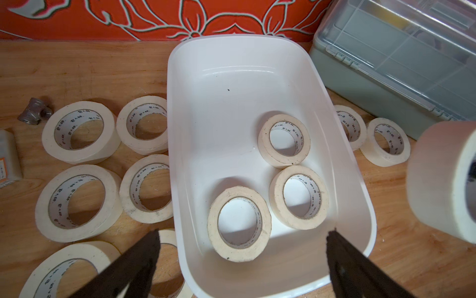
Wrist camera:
For alignment with the art tape roll at (81, 112), the direction of travel is left.
The axial distance from the jaws to the cream masking-tape roll at (144, 106) is 29.0cm.
Measured left/right from the fingertips, the cream masking-tape roll at (144, 106) sits 20.4cm left.
The approach-axis offset between the TCP and the art tape roll at (81, 112) is 26.2cm.
